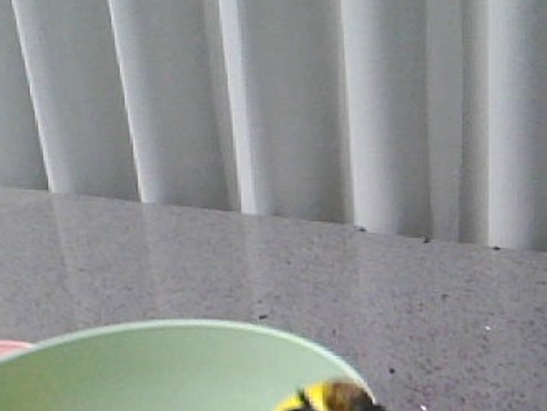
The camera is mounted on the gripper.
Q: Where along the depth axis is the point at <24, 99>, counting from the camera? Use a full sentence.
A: The camera is separated from the point at <24, 99> by 101.1 centimetres.
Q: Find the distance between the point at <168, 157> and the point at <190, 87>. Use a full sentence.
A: The vector from the point at <168, 157> to the point at <190, 87> has a length of 9.0 centimetres.
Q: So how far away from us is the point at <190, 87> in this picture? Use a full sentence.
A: Along the camera's viewing axis, the point at <190, 87> is 86.1 centimetres out.
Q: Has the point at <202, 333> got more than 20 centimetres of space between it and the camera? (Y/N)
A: Y
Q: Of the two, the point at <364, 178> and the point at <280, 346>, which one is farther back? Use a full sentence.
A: Depth comparison of the point at <364, 178> and the point at <280, 346>: the farther is the point at <364, 178>.
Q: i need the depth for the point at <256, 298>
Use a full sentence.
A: The camera is separated from the point at <256, 298> by 64.4 centimetres.
